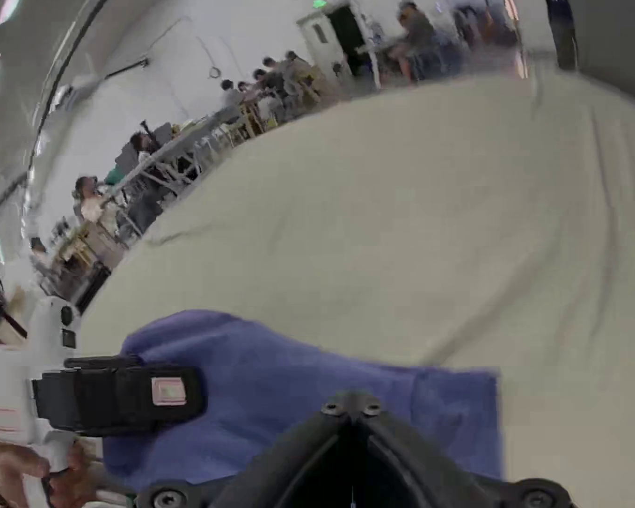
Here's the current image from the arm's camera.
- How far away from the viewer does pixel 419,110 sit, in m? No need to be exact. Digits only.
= 0.72
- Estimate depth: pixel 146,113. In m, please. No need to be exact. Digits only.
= 7.33
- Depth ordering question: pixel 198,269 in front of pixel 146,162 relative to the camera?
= yep
